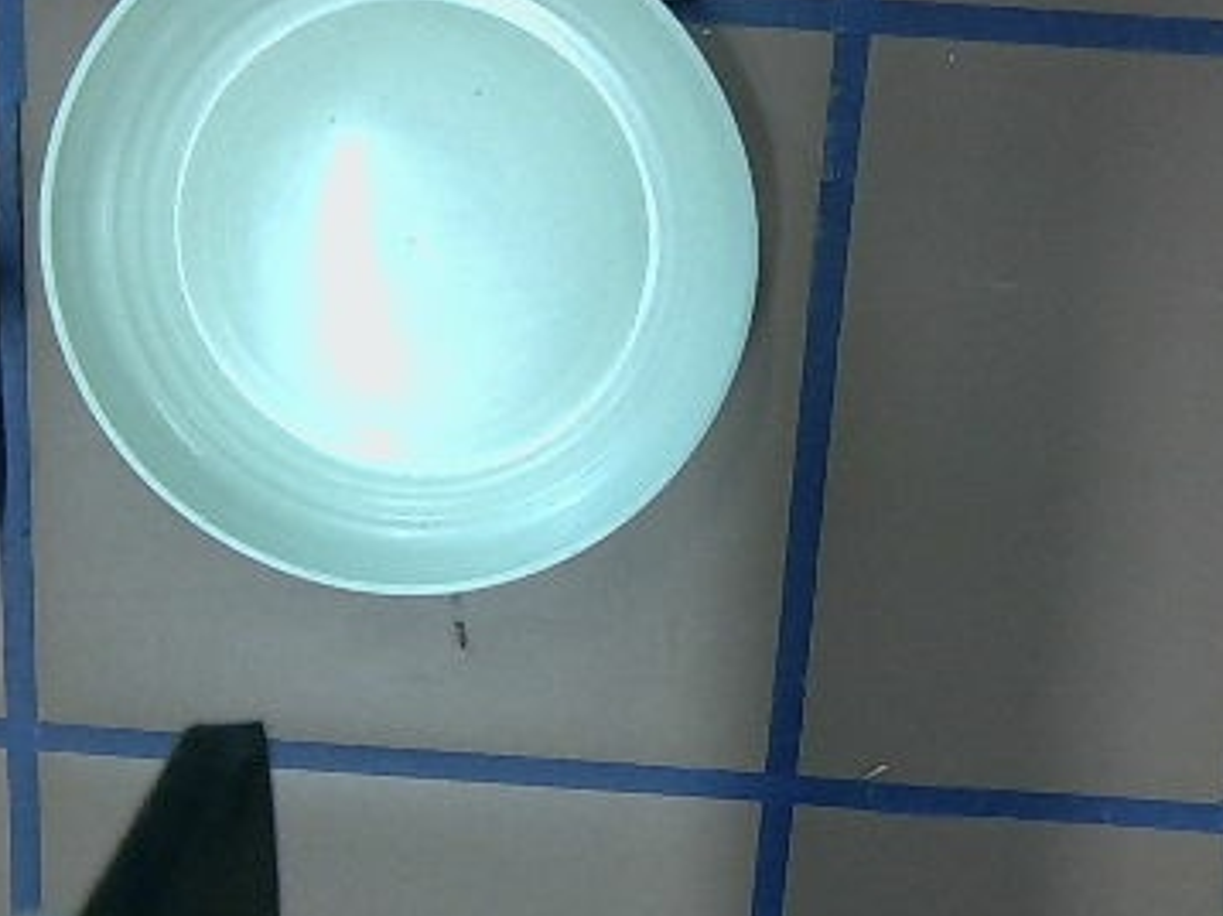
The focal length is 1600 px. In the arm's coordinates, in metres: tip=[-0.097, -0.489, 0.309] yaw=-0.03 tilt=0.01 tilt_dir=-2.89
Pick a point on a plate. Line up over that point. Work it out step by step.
Plate: at (397, 230)
Spot straight below the gripper: (713, 283)
Gap right in the image ≈ -0.089 m
Gap up in the image ≈ 0.014 m
Image right, in the arm's axes = (cos(yaw), sin(yaw)) = (cos(-0.03), sin(-0.03)) = (1.000, -0.030)
Image up, in the arm's axes = (-sin(yaw), cos(yaw)) = (0.030, 1.000)
Move = gap right × image right + gap up × image up = -0.089 × (1.000, -0.030) + 0.014 × (0.030, 1.000) = (-0.089, 0.017) m
New position = tip + move = (-0.097, -0.489) + (-0.089, 0.017) = (-0.186, -0.472) m
Length of the move = √((-0.089)² + 0.017²) = 0.091 m
Lined up before moving (within 0.02 m)? 0.091 ≥ 0.02, so no
